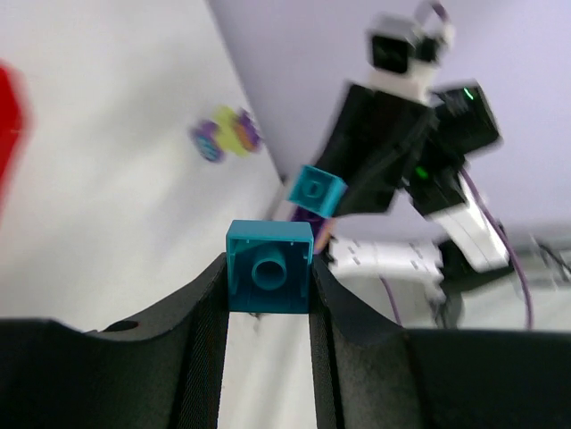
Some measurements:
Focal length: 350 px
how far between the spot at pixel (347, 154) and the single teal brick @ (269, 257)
approximately 23.8 cm
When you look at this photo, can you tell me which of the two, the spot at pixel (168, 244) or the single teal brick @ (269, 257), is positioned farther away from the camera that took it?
the spot at pixel (168, 244)
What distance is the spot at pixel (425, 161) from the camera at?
approximately 40.1 cm
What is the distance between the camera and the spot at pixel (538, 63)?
approximately 62.3 cm
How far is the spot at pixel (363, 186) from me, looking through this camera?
approximately 28.4 cm
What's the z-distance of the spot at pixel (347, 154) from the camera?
approximately 33.5 cm
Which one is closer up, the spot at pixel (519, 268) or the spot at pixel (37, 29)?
the spot at pixel (37, 29)
